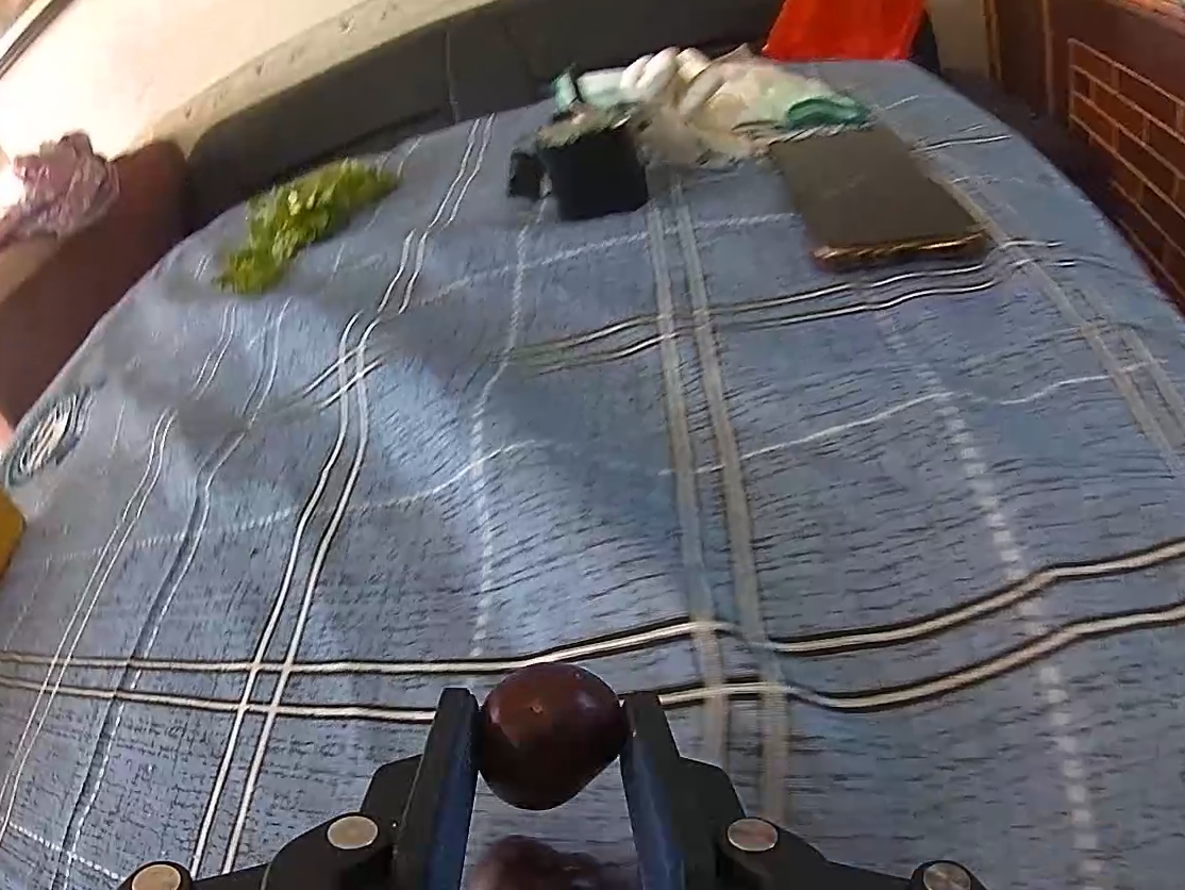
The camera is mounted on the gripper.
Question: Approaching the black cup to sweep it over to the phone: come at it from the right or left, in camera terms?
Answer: left

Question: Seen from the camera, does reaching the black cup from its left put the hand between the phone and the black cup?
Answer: no

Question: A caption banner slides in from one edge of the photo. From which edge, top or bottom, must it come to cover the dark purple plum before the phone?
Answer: bottom

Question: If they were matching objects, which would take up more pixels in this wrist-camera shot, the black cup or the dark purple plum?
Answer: the dark purple plum

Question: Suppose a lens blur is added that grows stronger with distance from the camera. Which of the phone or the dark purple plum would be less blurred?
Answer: the dark purple plum

